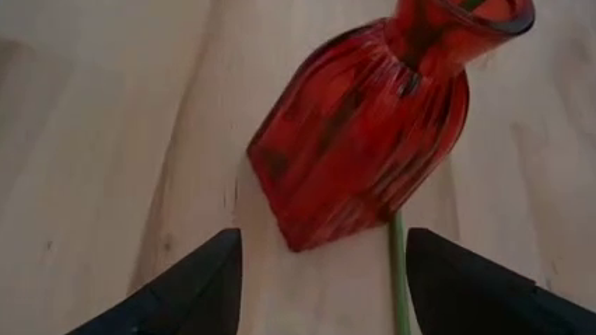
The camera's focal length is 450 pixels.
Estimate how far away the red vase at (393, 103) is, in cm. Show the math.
True size ≈ 5.2 cm
Endpoints: (325, 43), (448, 152)
Size in pixels = √((448 − 325)² + (152 − 43)²) = 164 px
Distance = focal length × true size / size in pixels = 450 × 5.2 / 164 = 14.3 cm
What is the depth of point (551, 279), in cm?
21.3
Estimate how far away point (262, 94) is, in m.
0.217
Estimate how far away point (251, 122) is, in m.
0.206
